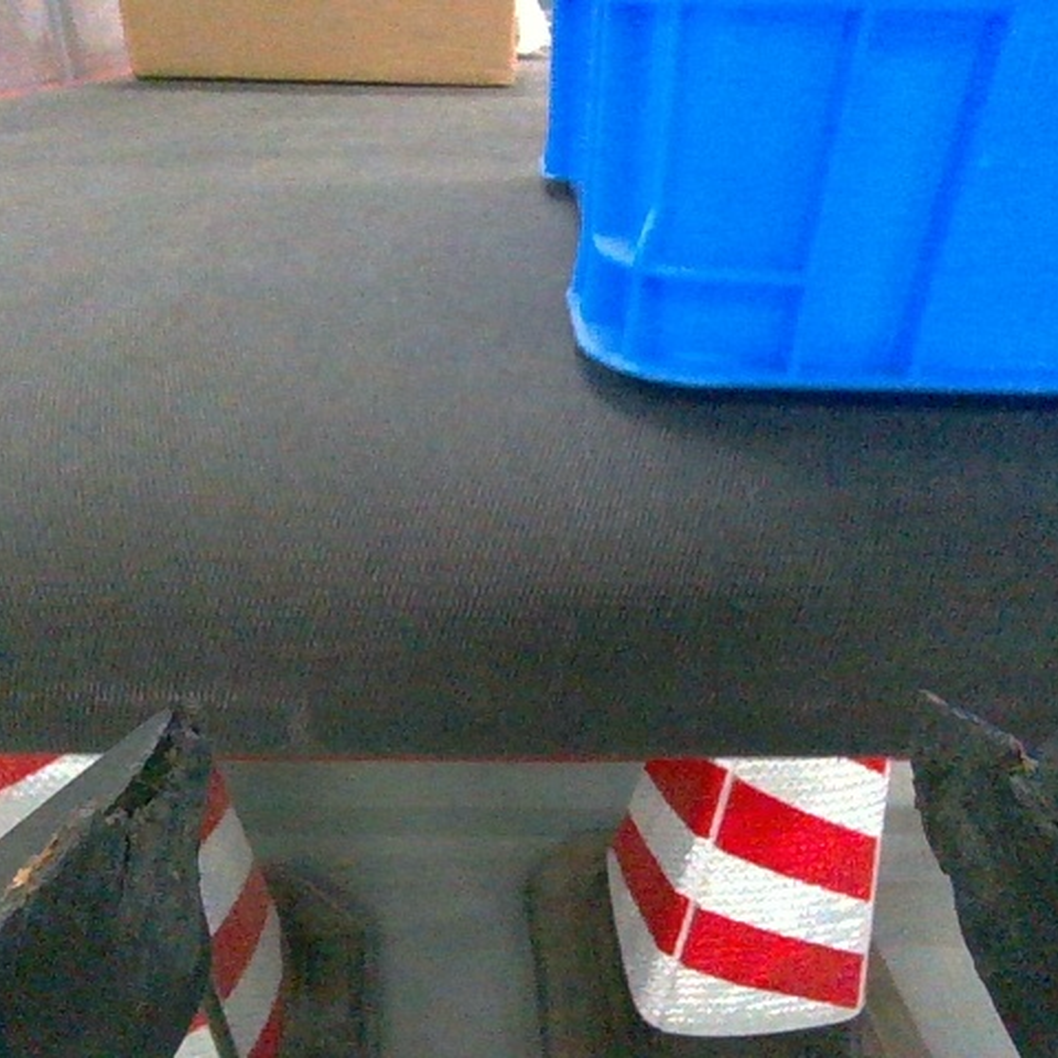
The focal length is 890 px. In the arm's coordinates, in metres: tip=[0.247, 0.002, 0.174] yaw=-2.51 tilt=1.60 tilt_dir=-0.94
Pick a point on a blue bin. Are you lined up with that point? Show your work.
Blue bin: at (900, 192)
Where the gripper would land if lowered straight down: (566, 907)
Offset right in the picture ~ 0.091 m
Offset up in the picture ~ 0.154 m
Picture right, in the arm's axes = (cos(yaw), sin(yaw)) = (cos(-2.51), sin(-2.51)) = (-0.807, -0.590)
Picture up, in the arm's axes = (-sin(yaw), cos(yaw)) = (0.590, -0.807)
Move = offset right * picture right + offset up * picture up = 0.091 * (-0.807, -0.590) + 0.154 * (0.590, -0.807) = (0.017, -0.178) m
Goal = tip + move = (0.247, 0.002) + (0.017, -0.178) = (0.264, -0.176) m
Length of the move = sqrt(0.017**2 + (-0.178)**2) = 0.179 m
Lined up (within 0.02 m)? 0.179 >= 0.02, so no
